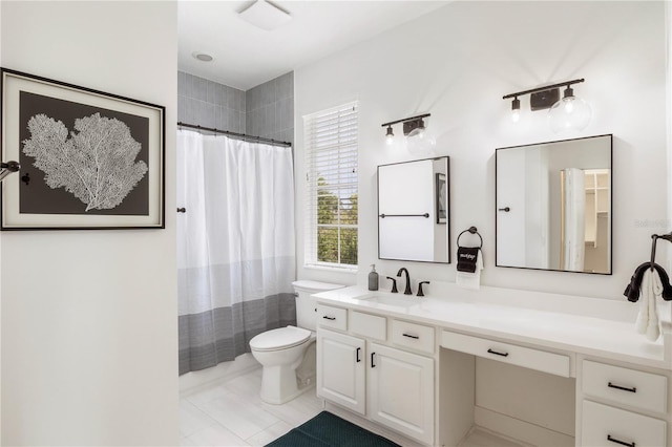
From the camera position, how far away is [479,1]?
2.30 m

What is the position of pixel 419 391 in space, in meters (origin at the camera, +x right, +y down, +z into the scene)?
(0.48, 0.96, 2.03)

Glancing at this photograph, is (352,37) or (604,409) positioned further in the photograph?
(352,37)

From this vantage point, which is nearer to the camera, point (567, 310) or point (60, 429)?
point (60, 429)

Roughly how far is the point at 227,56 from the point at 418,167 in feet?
6.47

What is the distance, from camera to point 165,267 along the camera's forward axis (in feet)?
5.06

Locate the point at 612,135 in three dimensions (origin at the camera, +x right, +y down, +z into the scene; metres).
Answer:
(1.45, -0.46, 1.87)

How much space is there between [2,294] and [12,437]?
47cm

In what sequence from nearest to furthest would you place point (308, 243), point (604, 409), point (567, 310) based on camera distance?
point (604, 409)
point (567, 310)
point (308, 243)

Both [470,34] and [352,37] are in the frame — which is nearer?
[470,34]

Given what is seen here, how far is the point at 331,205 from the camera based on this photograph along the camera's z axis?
3301 mm

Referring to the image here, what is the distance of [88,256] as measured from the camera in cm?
133

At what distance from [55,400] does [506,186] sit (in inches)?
94.9

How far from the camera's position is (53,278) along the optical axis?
4.11 feet

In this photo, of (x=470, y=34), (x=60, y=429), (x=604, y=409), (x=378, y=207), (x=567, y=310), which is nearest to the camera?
(x=60, y=429)

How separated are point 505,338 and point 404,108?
1734 millimetres

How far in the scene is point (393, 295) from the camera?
8.55 feet

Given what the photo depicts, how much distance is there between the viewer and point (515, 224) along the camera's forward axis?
2.18 metres

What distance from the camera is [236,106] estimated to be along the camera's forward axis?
3.91 meters

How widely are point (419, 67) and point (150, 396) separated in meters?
2.57

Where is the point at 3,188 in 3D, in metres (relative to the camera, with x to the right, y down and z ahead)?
(-1.07, -0.11, 1.14)

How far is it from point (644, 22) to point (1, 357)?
3.06 m

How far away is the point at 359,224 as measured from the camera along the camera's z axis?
2996mm
